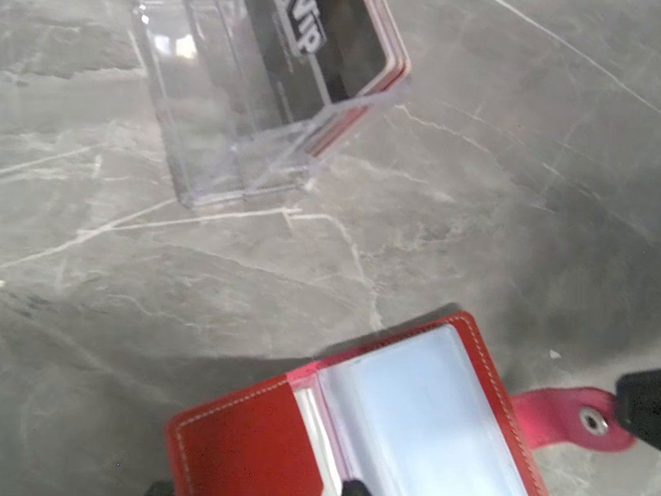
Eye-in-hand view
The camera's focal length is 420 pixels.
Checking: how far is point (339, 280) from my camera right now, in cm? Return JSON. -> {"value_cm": 20.9}
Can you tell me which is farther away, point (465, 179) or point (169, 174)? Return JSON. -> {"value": "point (465, 179)"}
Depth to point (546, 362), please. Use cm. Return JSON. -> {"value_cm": 23.6}
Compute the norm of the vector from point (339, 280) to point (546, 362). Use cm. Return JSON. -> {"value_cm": 11.6}
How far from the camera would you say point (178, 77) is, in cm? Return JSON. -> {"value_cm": 21.0}
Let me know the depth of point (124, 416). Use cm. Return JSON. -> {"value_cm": 15.7}
